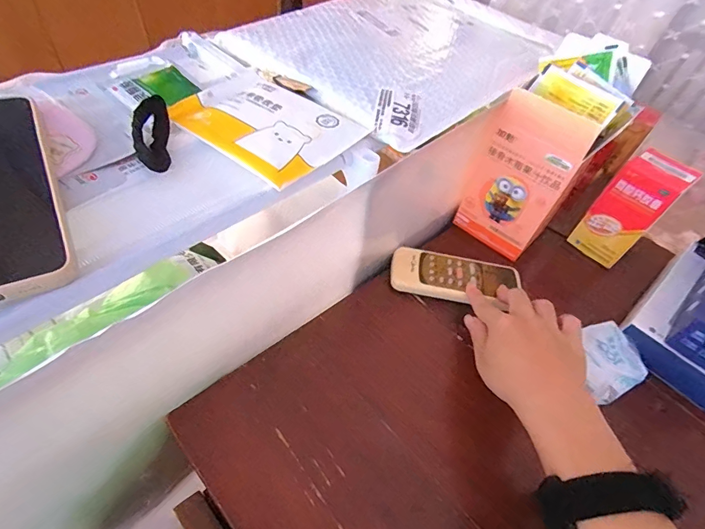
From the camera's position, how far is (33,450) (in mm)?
213

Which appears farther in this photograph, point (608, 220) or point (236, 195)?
point (608, 220)

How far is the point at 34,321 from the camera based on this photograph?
19.1 centimetres

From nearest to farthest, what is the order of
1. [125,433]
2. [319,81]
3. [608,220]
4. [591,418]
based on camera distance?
[591,418] → [125,433] → [319,81] → [608,220]

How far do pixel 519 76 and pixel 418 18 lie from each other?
13.9cm

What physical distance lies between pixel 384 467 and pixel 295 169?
0.231 meters

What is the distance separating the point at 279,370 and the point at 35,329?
0.184 metres

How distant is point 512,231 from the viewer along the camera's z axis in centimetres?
44.7

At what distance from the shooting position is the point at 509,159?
0.408 meters

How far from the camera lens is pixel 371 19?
0.442 m

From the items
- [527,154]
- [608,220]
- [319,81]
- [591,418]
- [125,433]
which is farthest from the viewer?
[608,220]

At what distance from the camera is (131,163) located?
268mm

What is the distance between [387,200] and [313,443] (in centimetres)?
21.5

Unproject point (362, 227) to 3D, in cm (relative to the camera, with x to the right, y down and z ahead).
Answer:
(0.8, -3.2, 35.9)

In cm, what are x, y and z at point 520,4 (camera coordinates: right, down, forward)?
(22.9, -35.6, 58.4)

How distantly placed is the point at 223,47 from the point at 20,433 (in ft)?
1.238

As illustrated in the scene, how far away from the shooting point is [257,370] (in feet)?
1.092

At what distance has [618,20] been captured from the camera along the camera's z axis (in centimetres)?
51.5

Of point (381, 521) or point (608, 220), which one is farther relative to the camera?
point (608, 220)

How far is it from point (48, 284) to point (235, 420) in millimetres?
169

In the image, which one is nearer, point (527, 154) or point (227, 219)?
point (227, 219)

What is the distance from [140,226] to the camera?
0.239 m

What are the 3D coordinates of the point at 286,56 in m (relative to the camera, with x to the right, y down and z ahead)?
(-0.061, -0.188, 0.370)
